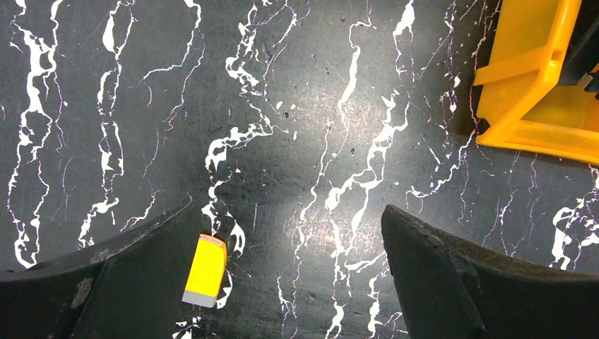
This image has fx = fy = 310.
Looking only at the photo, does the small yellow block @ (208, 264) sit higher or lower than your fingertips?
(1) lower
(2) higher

1

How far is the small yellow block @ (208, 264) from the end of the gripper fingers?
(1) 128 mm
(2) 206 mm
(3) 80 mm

1

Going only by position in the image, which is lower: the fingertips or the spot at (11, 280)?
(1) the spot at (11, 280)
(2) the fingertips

1

